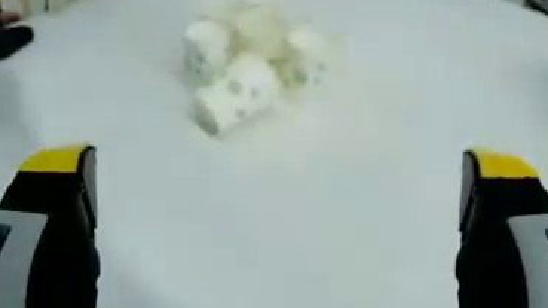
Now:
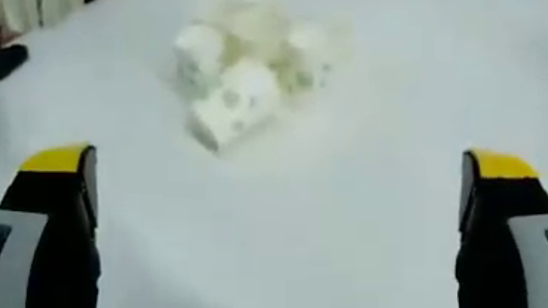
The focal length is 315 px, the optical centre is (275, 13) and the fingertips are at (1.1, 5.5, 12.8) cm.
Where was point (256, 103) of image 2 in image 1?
[257, 94]
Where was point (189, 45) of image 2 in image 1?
[198, 37]
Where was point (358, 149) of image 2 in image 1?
[350, 143]
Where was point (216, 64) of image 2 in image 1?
[223, 55]
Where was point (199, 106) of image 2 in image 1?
[204, 92]
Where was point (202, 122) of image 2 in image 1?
[207, 108]
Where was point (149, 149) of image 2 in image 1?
[152, 133]
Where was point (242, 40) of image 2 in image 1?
[246, 37]
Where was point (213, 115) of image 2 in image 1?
[217, 101]
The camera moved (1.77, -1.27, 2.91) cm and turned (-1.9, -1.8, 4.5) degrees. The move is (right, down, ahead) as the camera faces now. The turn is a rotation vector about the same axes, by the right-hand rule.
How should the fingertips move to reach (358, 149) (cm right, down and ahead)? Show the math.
In image 1: (350, 143)
Lens distortion: too large to triangulate
Depth ≈ 29.2 cm
Right of the camera ≈ 8.5 cm
Down from the camera ≈ 13.8 cm
Offset = (right, down, depth) − fingertips = (8.5, 13.8, 29.2) − (1.1, 5.5, 12.8) = (7.4, 8.3, 16.4) cm
Is that point where the fingertips would close? no
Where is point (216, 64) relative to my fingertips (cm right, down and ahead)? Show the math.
In image 1: (223, 55)
Lens distortion: too large to triangulate
Depth ≈ 32.9 cm
Right of the camera ≈ -6.3 cm
Down from the camera ≈ 5.4 cm
Offset = (right, down, depth) − fingertips = (-6.3, 5.4, 32.9) − (1.1, 5.5, 12.8) = (-7.4, -0.1, 20.1) cm
Is that point where the fingertips would close? no
